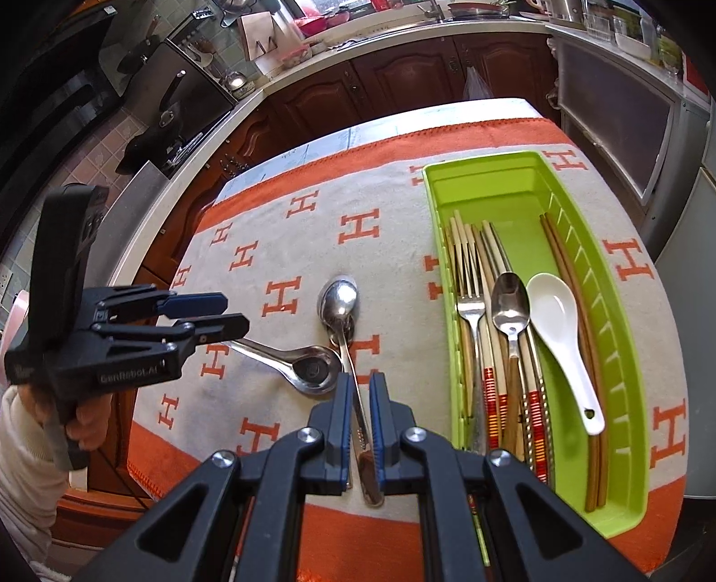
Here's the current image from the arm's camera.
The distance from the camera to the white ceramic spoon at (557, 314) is 16 centimeters.
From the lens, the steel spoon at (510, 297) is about 17 centimeters away.
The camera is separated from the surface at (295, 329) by 26 centimeters.
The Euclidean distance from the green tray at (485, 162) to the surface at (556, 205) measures 8 centimeters.
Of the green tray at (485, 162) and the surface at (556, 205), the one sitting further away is the green tray at (485, 162).
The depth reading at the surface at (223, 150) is 67 centimeters.
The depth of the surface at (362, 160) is 37 centimeters.
